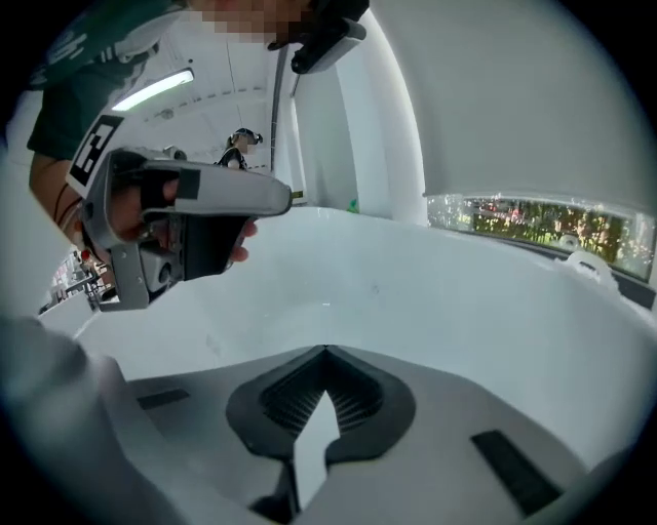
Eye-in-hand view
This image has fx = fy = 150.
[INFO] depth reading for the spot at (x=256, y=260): 29 in.
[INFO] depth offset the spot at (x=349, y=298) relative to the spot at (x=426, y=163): 9 in.
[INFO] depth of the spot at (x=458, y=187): 15 in.
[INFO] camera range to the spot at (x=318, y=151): 46 in.
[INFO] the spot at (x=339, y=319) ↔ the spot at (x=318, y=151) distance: 53 in.
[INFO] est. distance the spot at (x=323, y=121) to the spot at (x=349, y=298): 52 in.
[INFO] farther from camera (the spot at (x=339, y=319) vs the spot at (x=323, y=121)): The spot at (x=323, y=121).
